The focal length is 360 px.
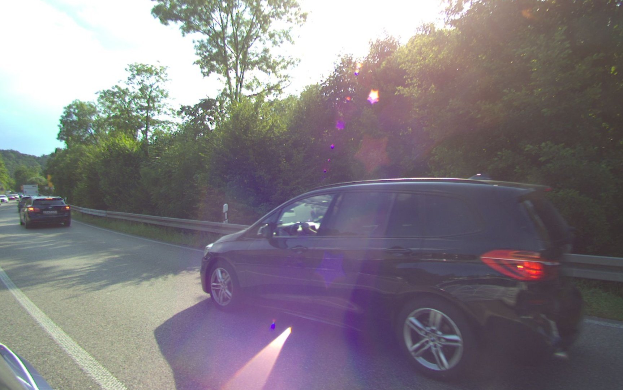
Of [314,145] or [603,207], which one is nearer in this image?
[603,207]

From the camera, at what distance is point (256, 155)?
12.0 meters

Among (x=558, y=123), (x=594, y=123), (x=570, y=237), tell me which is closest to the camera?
(x=570, y=237)

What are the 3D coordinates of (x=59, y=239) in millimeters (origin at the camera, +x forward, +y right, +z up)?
(12861, -8966, -1545)

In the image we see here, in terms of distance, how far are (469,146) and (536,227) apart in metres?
6.10

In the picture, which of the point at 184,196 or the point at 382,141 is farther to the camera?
the point at 184,196

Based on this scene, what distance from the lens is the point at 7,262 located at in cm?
854

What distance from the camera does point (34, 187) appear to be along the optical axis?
66.0m

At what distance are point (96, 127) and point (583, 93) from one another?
55.4 meters

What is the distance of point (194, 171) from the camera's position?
1509 cm

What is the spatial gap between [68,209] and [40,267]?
409 inches

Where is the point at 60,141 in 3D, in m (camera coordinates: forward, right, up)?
(50.20, -34.88, 7.23)

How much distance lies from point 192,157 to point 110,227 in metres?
5.83

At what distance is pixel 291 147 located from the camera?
12717mm

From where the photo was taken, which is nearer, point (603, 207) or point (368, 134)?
point (603, 207)

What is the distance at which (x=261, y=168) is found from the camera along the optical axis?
12.3 meters

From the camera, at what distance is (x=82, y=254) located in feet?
31.0

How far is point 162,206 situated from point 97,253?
645 centimetres

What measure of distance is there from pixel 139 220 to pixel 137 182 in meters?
5.63

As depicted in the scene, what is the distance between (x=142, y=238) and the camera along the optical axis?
13287 mm

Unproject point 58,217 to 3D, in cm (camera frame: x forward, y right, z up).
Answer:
(1624, -1138, -98)

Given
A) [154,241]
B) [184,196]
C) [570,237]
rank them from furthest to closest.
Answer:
[184,196], [154,241], [570,237]

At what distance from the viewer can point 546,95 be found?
6683 millimetres
